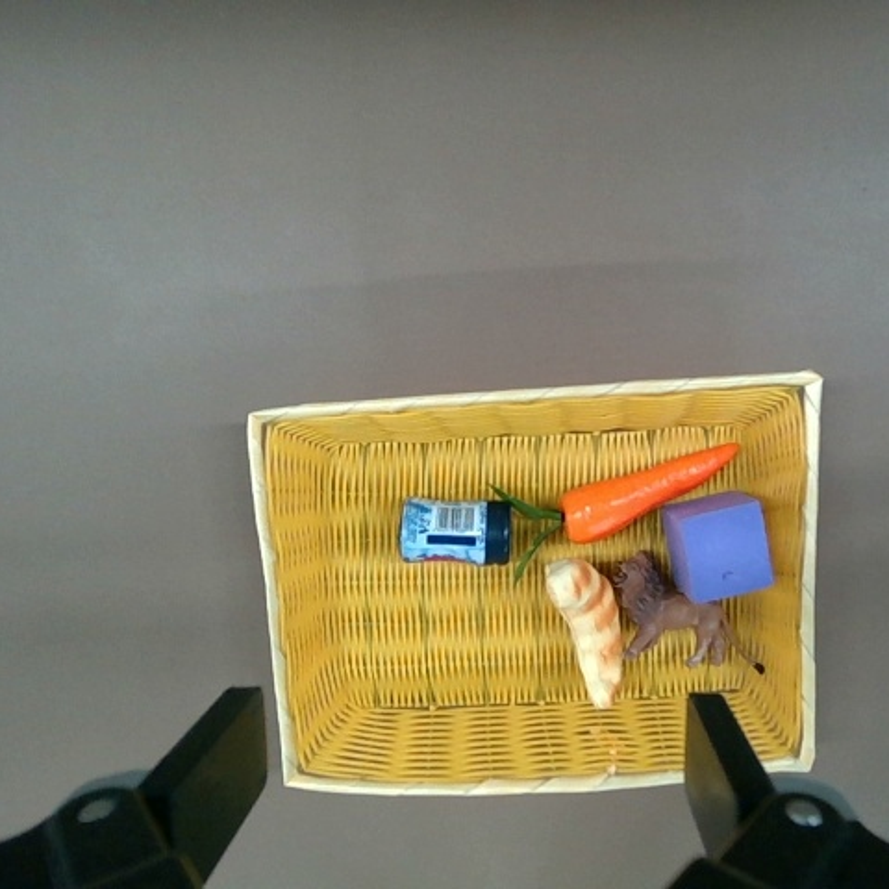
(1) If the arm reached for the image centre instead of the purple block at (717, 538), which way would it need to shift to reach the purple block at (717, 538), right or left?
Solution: right
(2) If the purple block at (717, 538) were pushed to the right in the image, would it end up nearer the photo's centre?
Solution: no
